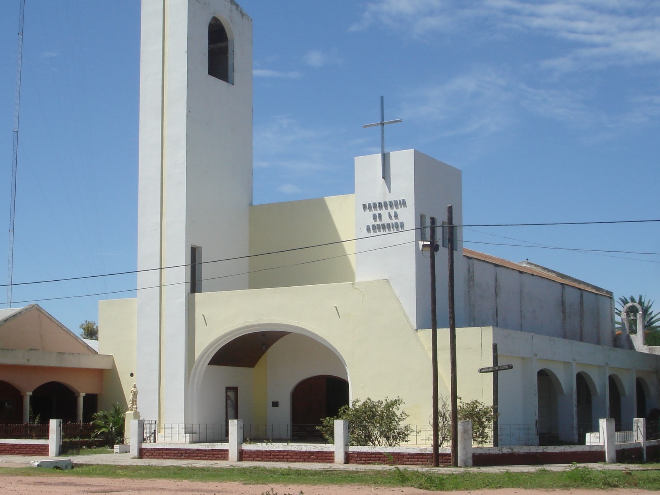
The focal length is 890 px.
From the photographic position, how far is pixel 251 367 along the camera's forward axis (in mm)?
31913

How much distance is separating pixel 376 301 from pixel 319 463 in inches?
216

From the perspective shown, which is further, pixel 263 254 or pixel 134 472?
pixel 263 254

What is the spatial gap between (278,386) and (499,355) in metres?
9.42

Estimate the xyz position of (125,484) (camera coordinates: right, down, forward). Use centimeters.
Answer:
(-443, 511, 1903)

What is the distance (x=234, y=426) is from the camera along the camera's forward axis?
80.3ft

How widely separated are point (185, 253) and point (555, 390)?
1341cm

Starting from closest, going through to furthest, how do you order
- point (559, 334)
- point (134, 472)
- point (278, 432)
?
point (134, 472) → point (278, 432) → point (559, 334)

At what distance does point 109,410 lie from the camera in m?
32.3

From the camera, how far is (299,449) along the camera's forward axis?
77.7ft

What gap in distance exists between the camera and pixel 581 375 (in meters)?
35.4

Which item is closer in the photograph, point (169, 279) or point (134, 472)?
point (134, 472)

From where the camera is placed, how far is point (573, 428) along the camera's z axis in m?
28.9

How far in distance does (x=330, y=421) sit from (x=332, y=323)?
299 centimetres

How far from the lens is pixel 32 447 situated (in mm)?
26684

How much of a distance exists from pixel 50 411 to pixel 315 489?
793 inches

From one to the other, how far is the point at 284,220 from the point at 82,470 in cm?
1279

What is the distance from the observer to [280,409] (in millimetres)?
31545

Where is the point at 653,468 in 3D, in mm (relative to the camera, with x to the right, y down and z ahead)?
(7995, 5462, 22231)

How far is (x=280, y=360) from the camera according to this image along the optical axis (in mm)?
31749

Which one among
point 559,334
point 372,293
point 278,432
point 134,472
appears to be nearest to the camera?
point 134,472

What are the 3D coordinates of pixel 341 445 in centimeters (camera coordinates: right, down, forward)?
(29, 516, 2311)
